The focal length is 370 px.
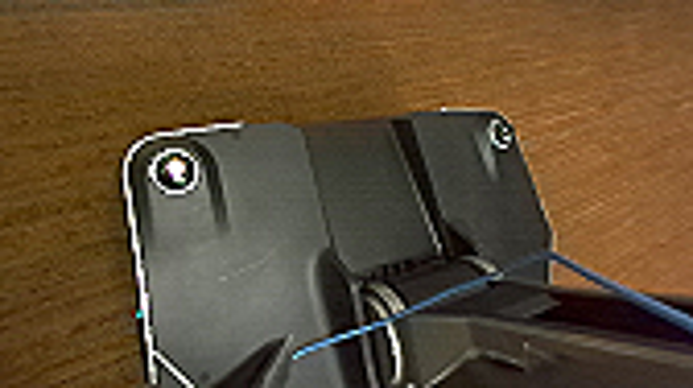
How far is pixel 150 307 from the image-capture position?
0.405m

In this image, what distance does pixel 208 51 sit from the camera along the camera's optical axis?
26.52 inches

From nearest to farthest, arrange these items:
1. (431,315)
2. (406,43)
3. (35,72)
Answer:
(431,315), (35,72), (406,43)

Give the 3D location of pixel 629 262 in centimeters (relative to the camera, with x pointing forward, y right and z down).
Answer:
(99.5, 75.3, 18.1)

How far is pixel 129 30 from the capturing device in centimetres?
64.7

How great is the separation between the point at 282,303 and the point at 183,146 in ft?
0.734

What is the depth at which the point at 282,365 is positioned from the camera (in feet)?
0.362

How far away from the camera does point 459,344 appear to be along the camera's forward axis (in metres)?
0.348

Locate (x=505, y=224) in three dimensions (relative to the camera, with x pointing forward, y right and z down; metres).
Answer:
(0.627, 0.266, 0.051)

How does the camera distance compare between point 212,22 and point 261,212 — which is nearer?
point 261,212

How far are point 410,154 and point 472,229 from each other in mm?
155

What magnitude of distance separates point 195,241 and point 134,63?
0.346 metres

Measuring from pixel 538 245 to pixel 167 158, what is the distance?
0.595 m

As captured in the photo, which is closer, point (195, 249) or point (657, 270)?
point (195, 249)

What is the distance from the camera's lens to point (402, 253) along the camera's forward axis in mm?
559

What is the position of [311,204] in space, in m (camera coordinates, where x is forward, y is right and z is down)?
(0.496, -0.046, 0.013)

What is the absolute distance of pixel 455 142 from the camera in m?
0.633

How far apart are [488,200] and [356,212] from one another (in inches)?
9.25

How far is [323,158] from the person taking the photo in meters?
0.578

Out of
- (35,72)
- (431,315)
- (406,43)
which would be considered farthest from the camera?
(406,43)

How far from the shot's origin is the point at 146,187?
1.398 ft

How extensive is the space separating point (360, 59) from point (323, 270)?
0.447 meters

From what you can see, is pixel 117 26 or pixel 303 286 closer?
pixel 303 286
